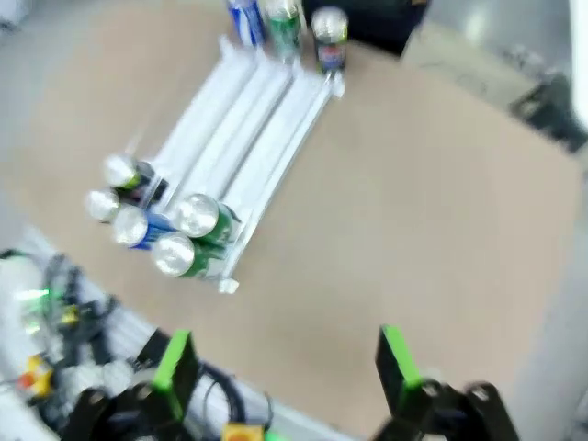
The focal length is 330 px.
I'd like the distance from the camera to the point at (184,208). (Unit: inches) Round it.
14 in.
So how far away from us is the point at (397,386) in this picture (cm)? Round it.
10 cm or so.
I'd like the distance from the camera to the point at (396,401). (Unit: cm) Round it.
Close to 10 cm.
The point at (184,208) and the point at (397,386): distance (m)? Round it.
My estimate is 0.32 m.
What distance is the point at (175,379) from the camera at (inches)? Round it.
Its depth is about 4 in.
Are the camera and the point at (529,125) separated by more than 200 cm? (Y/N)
N
